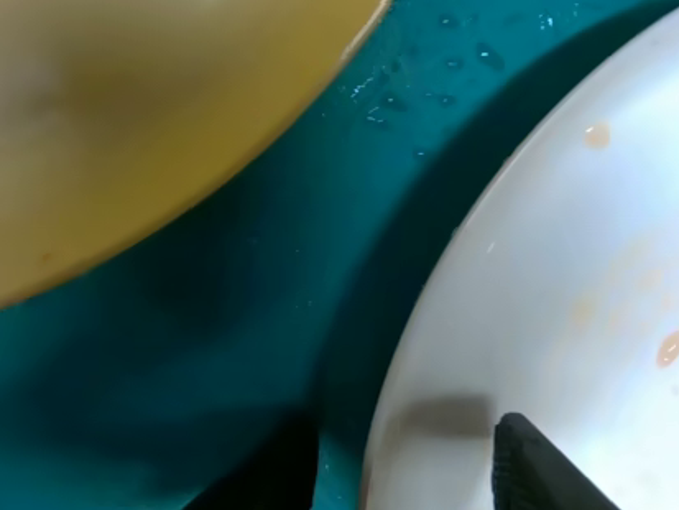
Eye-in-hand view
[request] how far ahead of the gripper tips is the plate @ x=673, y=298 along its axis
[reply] 19 mm.
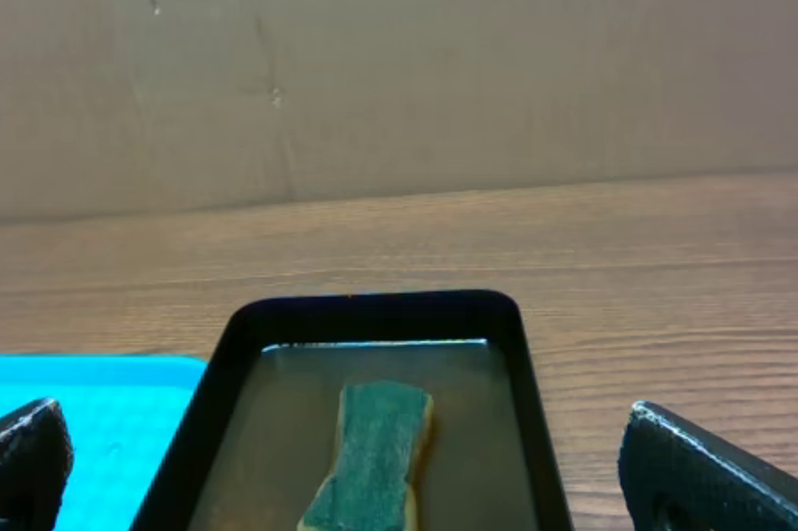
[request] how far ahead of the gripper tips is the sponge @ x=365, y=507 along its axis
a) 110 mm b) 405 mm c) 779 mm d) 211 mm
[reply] a) 110 mm
